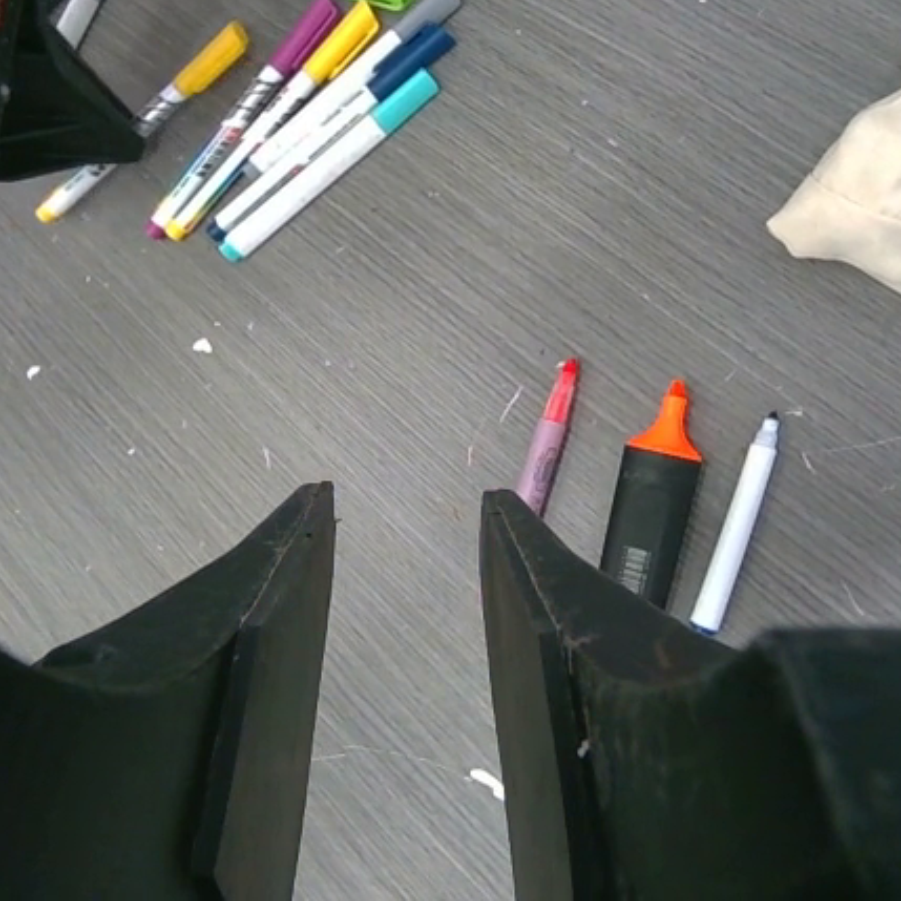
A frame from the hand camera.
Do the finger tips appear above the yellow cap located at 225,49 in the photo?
no
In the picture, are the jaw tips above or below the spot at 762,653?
above
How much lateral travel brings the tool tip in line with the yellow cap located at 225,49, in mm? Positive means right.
-89
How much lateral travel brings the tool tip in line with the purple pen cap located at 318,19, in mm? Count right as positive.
-43
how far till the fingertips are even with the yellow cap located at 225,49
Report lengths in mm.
299
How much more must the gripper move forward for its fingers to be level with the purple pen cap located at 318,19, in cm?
29.4
